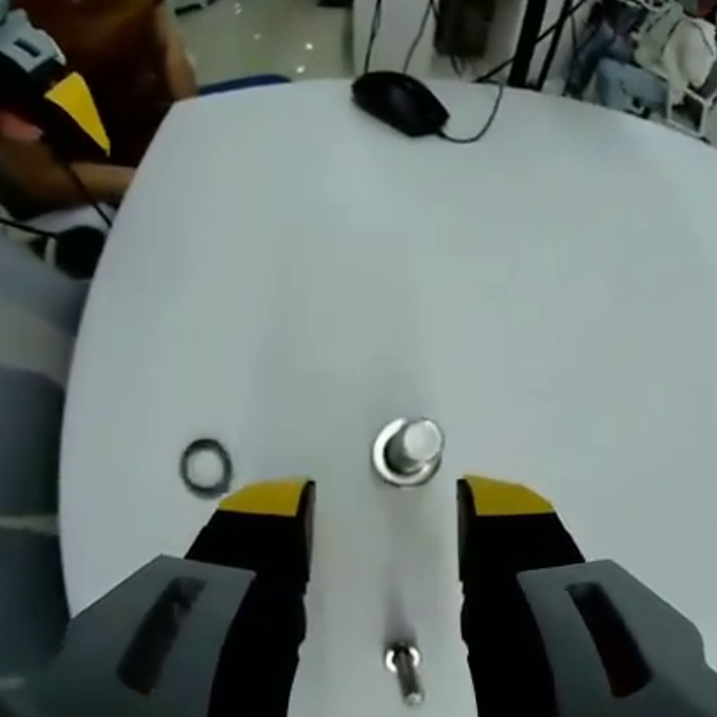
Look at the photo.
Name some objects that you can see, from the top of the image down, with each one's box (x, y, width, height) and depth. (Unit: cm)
black computer mouse: [352, 72, 97, 64], 30.5 cm
silver metal cylinder: [372, 418, 72, 68], 13.3 cm
metal bolt: [386, 420, 56, 56], 13.3 cm
dark metal ring: [180, 439, 53, 59], 18.3 cm

